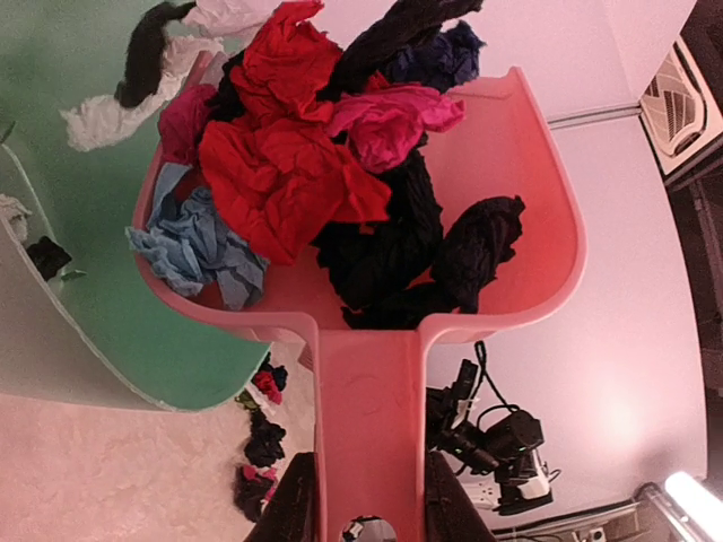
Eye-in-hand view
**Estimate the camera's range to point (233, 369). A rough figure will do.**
The camera is 14 cm from point (233, 369).

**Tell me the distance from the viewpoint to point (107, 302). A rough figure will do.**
Maybe 26 cm.

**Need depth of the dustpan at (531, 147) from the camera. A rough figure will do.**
14 cm.

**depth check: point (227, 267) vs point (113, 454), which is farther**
Farther: point (113, 454)

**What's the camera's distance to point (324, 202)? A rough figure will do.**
10 cm from the camera.

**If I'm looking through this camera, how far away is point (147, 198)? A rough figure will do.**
About 11 cm from the camera.

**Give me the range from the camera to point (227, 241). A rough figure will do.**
Looks like 11 cm.

